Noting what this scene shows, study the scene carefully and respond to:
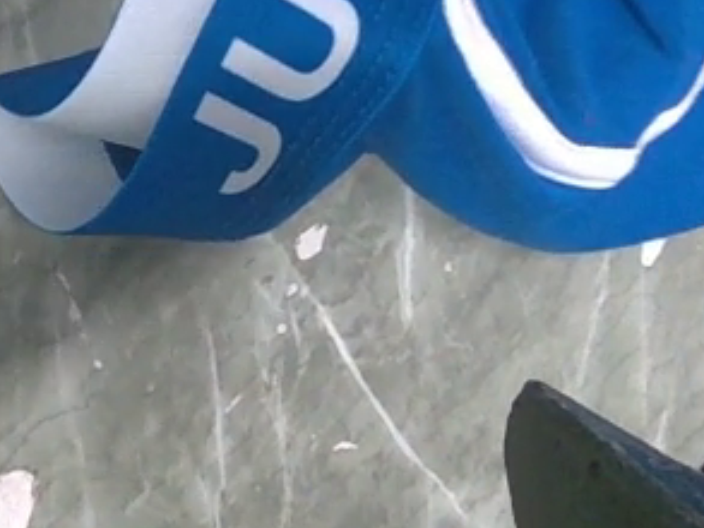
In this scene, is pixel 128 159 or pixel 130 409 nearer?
pixel 128 159

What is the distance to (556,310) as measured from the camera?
25.9cm

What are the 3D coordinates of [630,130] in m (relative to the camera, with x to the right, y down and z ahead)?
(0.052, -0.025, 0.202)

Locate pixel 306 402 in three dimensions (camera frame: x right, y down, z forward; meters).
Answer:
(-0.010, 0.029, 0.218)

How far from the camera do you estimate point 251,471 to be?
0.21 meters

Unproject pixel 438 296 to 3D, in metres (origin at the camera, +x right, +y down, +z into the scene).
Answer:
(0.019, 0.007, 0.235)

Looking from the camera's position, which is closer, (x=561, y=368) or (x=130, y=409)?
(x=130, y=409)

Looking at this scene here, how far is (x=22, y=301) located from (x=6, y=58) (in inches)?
1.64

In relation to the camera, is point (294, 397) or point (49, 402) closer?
point (49, 402)

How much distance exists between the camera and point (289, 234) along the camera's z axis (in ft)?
0.68

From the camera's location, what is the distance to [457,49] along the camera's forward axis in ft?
0.55

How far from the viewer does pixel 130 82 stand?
0.15 metres

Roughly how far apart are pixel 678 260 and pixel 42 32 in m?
0.18

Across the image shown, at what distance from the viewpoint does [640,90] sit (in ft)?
0.67

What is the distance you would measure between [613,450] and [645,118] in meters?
0.11

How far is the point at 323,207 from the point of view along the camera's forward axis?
21.2cm

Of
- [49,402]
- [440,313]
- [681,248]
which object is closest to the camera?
[49,402]

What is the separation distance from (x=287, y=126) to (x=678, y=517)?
0.08 m

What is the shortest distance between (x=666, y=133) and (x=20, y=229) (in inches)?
5.88

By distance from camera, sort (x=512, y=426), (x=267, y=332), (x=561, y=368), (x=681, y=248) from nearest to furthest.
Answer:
1. (x=512, y=426)
2. (x=267, y=332)
3. (x=561, y=368)
4. (x=681, y=248)

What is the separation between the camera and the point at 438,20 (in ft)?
0.53

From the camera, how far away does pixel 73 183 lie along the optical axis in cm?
17.1

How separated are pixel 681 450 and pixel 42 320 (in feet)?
0.63
